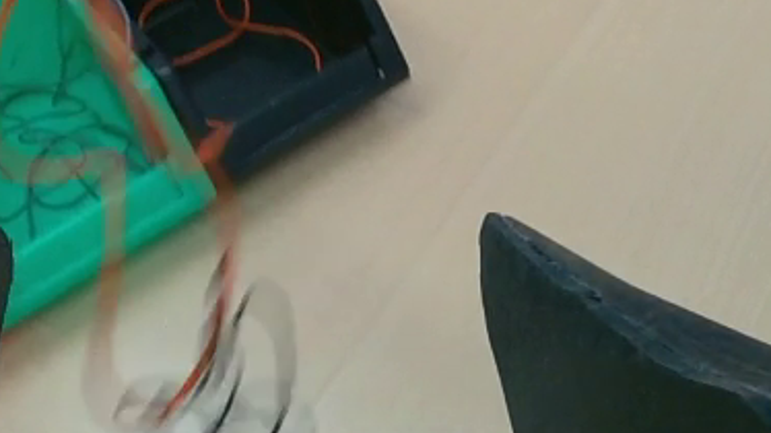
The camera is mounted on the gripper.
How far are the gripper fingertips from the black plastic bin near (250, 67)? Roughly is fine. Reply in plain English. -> From the end effector fingertips to the black plastic bin it is 14 in.
